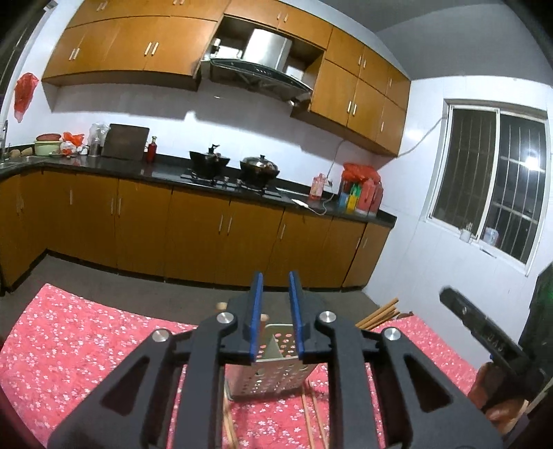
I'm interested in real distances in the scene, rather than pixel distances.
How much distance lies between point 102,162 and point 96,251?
0.65 meters

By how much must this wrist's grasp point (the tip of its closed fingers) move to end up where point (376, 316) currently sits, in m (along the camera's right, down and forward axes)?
(0.125, 0.078, 0.094)

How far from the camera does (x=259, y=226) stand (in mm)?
1453

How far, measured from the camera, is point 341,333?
2.67 inches

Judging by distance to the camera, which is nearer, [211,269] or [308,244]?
[211,269]

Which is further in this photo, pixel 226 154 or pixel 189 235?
pixel 226 154

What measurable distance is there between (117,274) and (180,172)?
92.2cm

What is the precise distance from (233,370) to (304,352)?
0.27m

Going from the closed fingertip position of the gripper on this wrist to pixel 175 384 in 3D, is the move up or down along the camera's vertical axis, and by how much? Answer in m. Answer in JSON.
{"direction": "down", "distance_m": 0.021}

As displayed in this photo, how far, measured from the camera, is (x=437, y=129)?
141.7cm

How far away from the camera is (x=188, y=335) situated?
6.9cm

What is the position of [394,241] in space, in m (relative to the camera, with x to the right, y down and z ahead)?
(1.167, 0.163, 1.843)

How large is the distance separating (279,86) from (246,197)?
925 mm

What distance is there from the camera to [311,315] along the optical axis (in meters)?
0.08

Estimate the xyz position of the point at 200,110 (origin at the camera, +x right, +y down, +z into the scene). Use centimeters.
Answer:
(-63.9, -98.3, 155.2)

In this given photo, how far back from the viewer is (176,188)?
1194mm

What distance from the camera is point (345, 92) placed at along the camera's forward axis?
1501 mm

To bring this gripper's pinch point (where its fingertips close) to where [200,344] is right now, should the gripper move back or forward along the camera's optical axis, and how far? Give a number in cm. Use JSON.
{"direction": "back", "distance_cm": 6.9}

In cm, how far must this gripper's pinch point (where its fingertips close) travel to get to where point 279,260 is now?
149.4

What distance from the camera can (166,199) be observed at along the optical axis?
1.19 meters

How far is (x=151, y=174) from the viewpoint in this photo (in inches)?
45.49

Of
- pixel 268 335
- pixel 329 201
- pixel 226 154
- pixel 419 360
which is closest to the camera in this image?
pixel 419 360

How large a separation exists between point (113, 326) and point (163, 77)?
1.66 meters

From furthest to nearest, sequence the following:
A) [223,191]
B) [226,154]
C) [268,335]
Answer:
1. [226,154]
2. [223,191]
3. [268,335]

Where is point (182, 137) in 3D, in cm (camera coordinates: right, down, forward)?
(-79.5, -74.8, 157.9)

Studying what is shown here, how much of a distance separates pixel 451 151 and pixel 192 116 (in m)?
2.37

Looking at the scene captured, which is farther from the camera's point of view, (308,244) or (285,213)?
(308,244)
